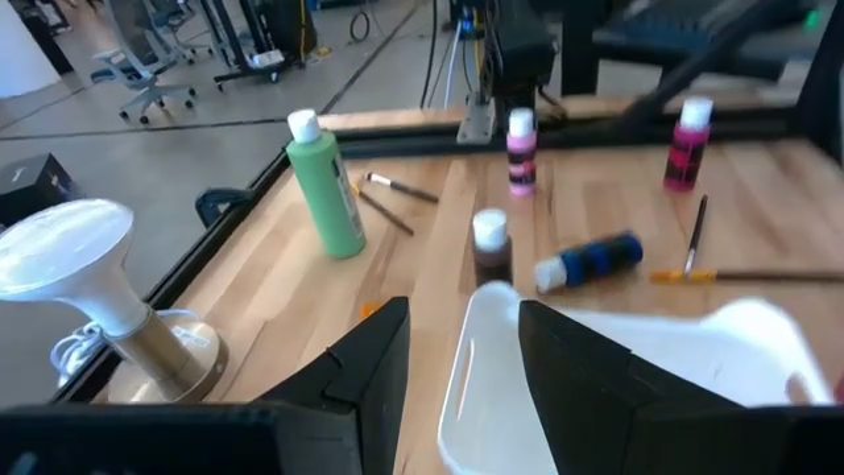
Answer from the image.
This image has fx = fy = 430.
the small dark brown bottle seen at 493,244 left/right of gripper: right
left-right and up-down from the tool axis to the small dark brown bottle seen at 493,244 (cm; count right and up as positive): (4.4, -6.4)
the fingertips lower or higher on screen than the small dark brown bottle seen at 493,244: lower
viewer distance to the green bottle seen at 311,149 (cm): 41.0
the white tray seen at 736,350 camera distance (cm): 27.9
